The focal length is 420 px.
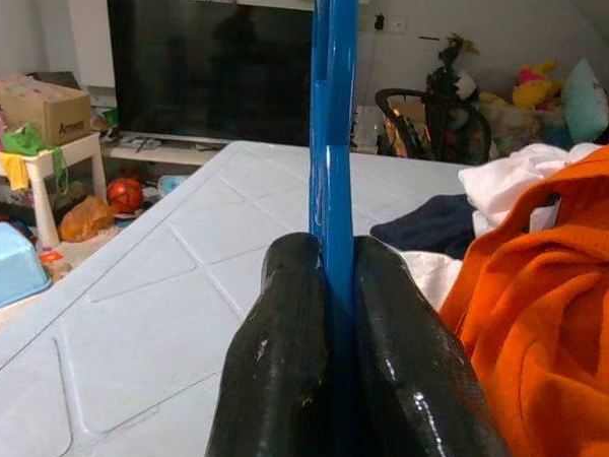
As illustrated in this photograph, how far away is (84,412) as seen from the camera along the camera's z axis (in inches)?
8.46

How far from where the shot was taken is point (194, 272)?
1.152 feet

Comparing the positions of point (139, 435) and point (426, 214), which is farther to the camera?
point (426, 214)

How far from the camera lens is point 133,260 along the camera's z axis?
14.11 inches

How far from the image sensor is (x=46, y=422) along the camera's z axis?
20.7cm

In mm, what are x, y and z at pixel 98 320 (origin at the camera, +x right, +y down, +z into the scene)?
(-142, 63, 281)

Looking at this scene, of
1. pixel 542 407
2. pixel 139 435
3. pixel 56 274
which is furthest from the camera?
pixel 56 274

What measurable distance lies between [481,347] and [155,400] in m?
0.172

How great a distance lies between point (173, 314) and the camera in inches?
11.68

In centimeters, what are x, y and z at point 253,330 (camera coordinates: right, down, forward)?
(-0.8, 1.6, 6.5)

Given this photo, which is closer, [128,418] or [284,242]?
[284,242]

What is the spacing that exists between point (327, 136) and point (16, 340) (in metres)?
0.264

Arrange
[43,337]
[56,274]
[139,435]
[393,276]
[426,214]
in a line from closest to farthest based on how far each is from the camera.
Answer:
[393,276], [139,435], [43,337], [426,214], [56,274]

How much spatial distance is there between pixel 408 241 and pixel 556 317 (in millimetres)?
255

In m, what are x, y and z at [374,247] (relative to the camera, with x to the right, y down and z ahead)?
(0.014, 0.004, 0.085)

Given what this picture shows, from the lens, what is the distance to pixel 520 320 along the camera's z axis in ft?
0.552

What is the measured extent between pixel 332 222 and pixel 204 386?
7.55 inches

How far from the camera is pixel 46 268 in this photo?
5.114ft

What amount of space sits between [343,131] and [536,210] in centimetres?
19.1

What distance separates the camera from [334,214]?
0.085m

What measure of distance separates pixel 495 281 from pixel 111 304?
0.256 m

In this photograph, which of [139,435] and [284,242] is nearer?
[284,242]

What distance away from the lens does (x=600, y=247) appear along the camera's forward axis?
0.603 feet
